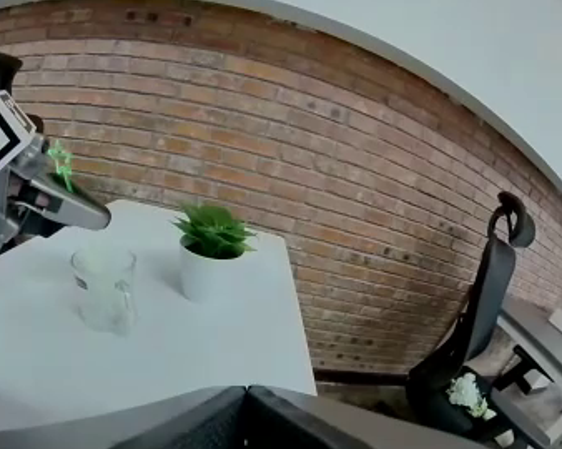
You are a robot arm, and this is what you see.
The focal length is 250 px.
Depth to the cup seen at (x=107, y=288), please. [cm] A rough figure will do.
About 24cm.
Distance between the brick wall seen at (x=343, y=180) and the cup seen at (x=107, y=288) please
[cm] A rough figure will do.
About 83cm.
depth from camera for the brick wall seen at (x=343, y=180)
[cm] A rough figure will do.
About 91cm.
Camera distance of pixel (x=275, y=135) (cm)? A rough figure will do.
About 84cm.
pixel (x=431, y=335) vs pixel (x=341, y=147), which is further away
Pixel (x=431, y=335).
Now find how far pixel (x=162, y=321) is from pixel (x=431, y=335). [cm] A rough figure will do.
About 145cm.
